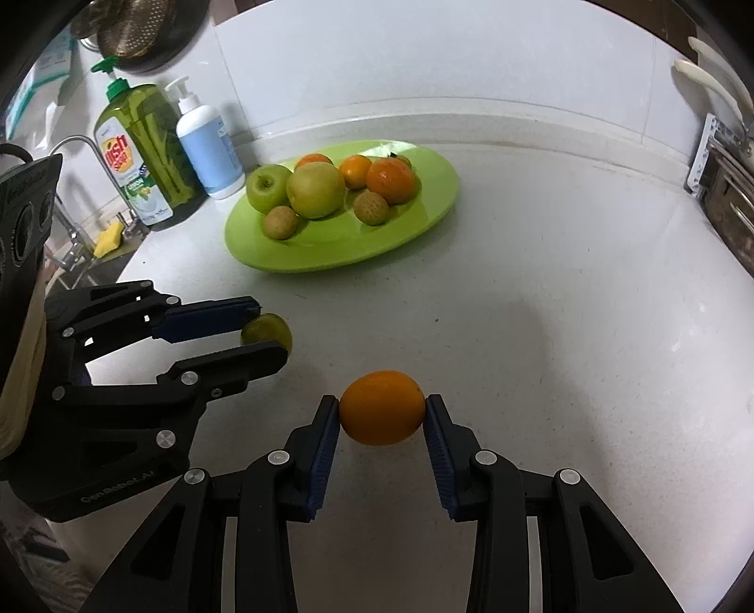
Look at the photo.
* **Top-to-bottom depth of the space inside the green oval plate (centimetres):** 1.6
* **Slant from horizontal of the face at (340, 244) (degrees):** 18
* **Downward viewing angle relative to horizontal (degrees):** 52
